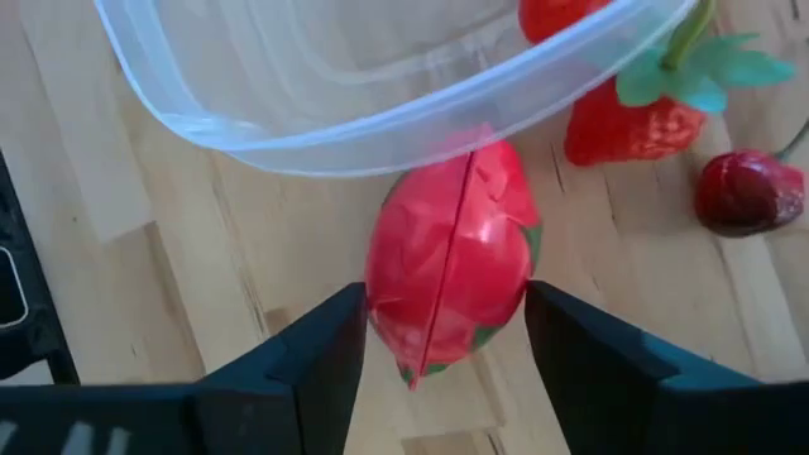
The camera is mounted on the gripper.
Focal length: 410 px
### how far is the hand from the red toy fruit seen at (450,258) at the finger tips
20 millimetres

